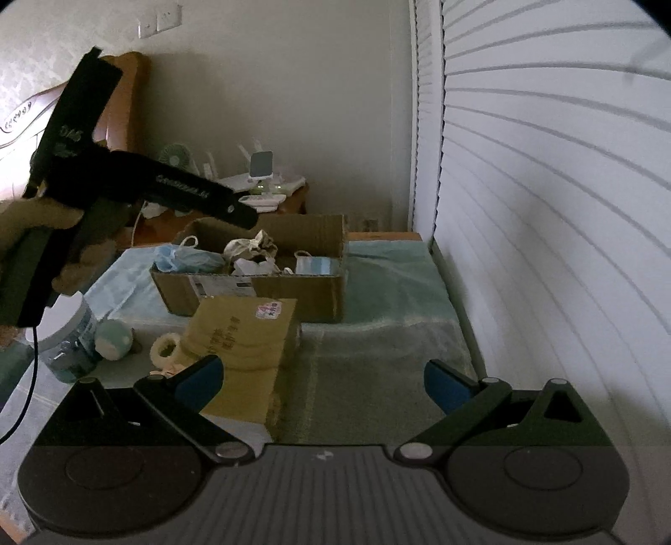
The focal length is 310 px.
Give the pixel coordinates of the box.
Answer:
[302, 293]

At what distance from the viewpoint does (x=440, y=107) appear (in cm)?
39.6

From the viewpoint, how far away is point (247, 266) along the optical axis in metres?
0.355

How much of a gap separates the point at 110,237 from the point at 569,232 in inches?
12.27

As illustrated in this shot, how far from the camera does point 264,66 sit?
78.4 centimetres

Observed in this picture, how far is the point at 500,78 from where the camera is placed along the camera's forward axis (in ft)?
0.669

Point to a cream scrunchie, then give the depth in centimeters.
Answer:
(165,346), 31.1 centimeters

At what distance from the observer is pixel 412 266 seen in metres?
0.422

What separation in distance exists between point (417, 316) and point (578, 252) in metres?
0.204

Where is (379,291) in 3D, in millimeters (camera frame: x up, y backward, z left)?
(-4, -377, -63)

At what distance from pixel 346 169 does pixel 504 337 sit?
32.95 inches

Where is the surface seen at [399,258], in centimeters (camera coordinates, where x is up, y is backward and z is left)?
(4.3, -44.0, -10.3)

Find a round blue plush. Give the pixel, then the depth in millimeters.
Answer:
(112,336), 287 millimeters

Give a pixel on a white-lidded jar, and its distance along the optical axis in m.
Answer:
(66, 336), 0.256 m

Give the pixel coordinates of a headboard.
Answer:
(24, 113)

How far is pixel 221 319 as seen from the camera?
26.4 cm

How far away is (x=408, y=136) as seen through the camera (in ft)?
2.804

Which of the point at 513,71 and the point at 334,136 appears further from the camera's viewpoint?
the point at 334,136

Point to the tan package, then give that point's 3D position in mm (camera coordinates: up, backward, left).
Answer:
(243, 336), at (-39, -245, 67)

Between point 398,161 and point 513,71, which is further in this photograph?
point 398,161

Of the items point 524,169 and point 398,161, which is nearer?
point 524,169

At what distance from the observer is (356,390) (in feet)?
0.861

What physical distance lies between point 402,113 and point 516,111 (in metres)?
0.737
